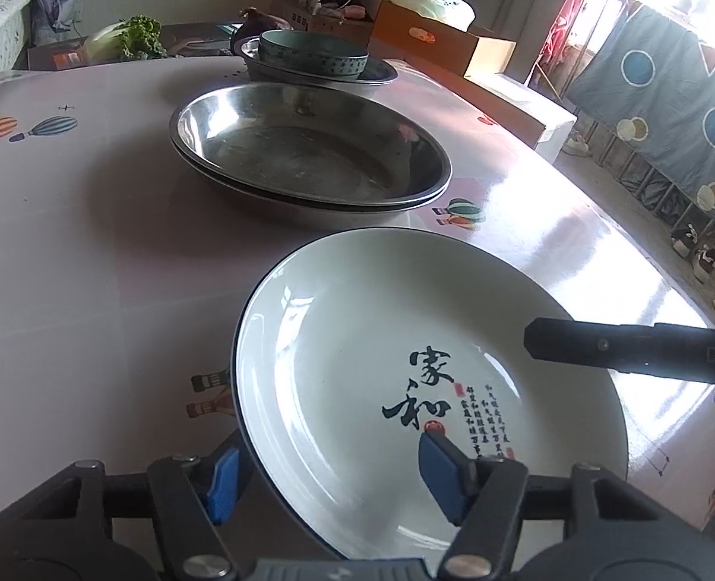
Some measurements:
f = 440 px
The z-distance from the camera to the teal bowl at (313, 54) is 36.7 centimeters.
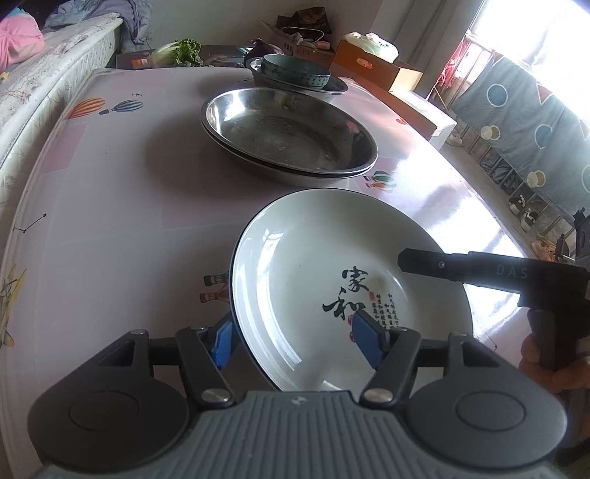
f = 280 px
The z-distance from the camera to the table at (111, 221) is 17.9 centimeters.
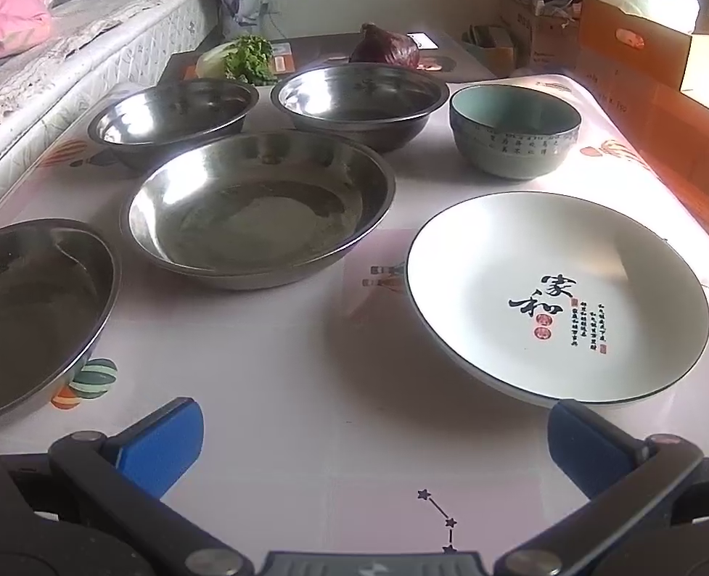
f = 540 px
The z-distance from the camera to point (318, 463) is 24.7 centimeters.
